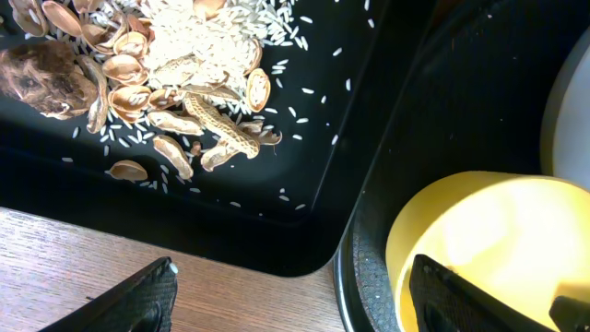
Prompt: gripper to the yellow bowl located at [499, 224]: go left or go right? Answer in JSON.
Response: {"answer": "right"}

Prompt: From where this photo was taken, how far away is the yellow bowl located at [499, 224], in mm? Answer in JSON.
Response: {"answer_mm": 187}

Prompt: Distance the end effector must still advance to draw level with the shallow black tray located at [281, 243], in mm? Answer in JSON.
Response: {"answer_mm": 70}

